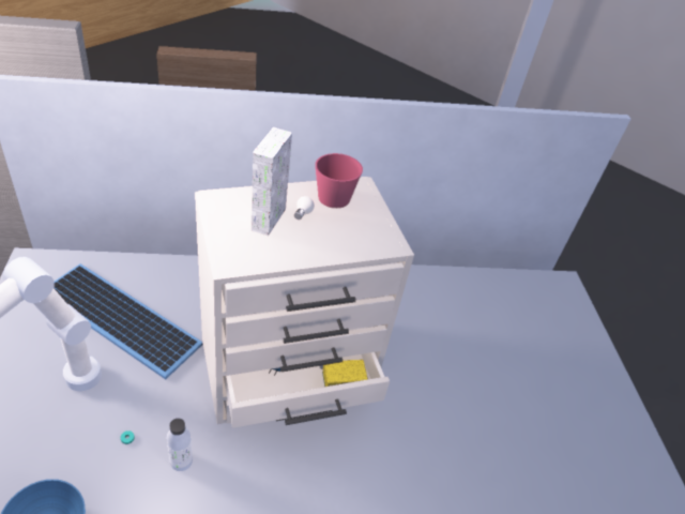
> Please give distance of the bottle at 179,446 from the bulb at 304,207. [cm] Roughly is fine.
52 centimeters
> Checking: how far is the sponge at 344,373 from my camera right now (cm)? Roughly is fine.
Approximately 127 centimeters.
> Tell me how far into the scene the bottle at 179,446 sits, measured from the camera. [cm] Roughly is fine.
Roughly 114 centimeters from the viewpoint.
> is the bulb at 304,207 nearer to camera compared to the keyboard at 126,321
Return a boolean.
True
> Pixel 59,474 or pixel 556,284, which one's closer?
It's pixel 59,474.
